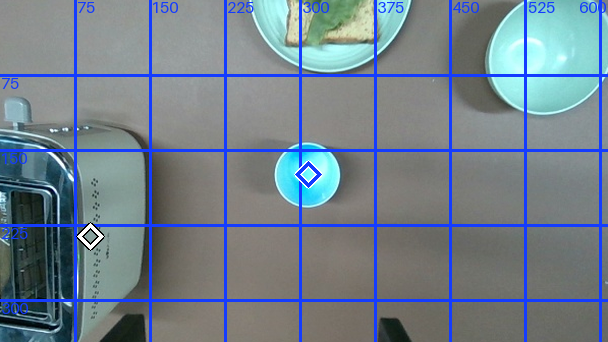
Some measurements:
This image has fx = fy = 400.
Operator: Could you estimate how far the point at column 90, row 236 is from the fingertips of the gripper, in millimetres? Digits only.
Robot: 330
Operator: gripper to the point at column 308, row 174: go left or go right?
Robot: right
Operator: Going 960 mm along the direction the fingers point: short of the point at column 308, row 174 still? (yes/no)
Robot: no
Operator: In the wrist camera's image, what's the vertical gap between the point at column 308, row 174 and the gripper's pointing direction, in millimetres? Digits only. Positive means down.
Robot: -49
